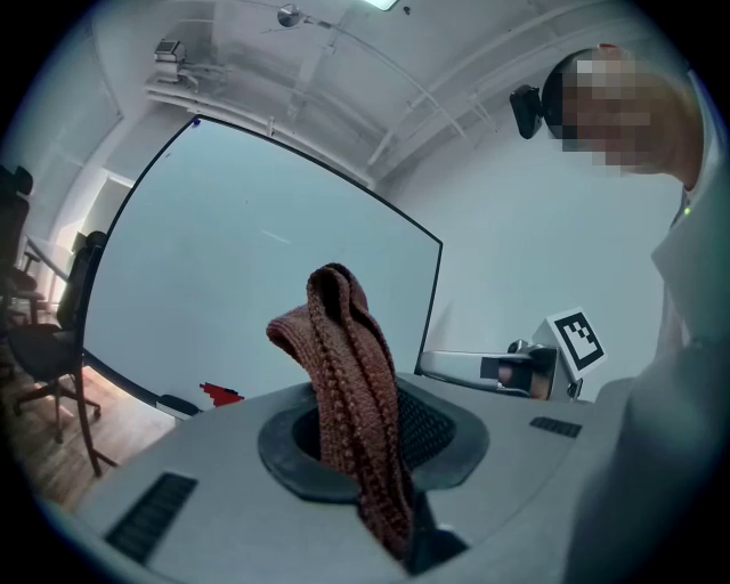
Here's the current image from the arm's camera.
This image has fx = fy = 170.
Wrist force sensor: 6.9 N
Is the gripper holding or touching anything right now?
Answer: Yes, it appears to be holding a folded brown knitted cloth.
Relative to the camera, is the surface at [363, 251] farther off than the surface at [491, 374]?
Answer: Yes
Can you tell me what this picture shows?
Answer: It is a wide-angle view of an indoor room from a gripper-mounted camera, with a person whose face is blurred, some office chairs and a large whiteboard-like panel.
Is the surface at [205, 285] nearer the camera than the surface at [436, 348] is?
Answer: Yes
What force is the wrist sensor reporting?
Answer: The wrist force sensor reads 6.9 N.
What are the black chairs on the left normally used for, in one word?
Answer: Sitting
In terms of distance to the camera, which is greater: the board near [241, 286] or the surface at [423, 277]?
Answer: surface at [423, 277]
